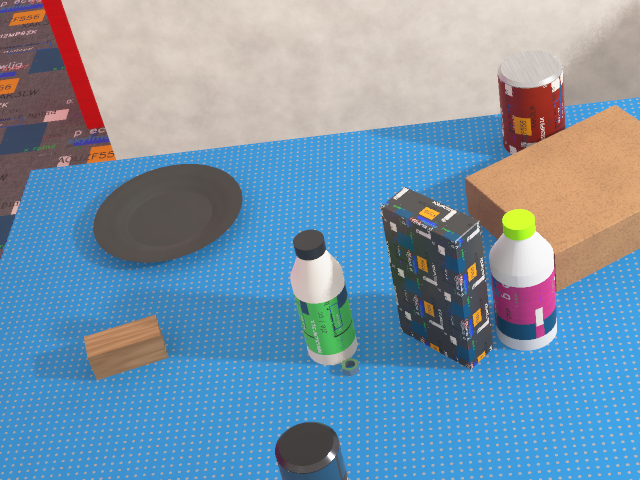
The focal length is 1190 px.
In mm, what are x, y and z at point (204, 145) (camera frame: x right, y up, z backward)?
(-191, 156, -1969)

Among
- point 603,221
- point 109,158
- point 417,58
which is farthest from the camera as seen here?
point 109,158

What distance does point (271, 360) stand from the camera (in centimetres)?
122.8

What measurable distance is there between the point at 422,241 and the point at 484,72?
82.1 cm

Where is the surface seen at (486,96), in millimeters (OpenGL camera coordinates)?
(265, 228, -1891)

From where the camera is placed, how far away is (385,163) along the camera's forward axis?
1.449 m

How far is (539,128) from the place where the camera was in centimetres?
137.1

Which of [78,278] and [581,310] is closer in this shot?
[581,310]

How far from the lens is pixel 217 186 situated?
4.760 ft

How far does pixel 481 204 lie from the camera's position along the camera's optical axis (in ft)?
4.290

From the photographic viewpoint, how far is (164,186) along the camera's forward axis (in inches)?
58.06

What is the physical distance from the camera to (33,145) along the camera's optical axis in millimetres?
2825

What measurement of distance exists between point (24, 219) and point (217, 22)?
0.499 metres

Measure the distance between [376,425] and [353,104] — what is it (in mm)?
864

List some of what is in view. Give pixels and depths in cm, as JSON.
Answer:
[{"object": "bottle", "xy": [523, 284], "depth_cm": 112.1}, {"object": "nut", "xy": [350, 370], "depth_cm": 118.7}]

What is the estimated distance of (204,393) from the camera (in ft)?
3.964

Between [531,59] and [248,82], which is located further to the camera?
[248,82]

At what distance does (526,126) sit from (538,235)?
0.922ft
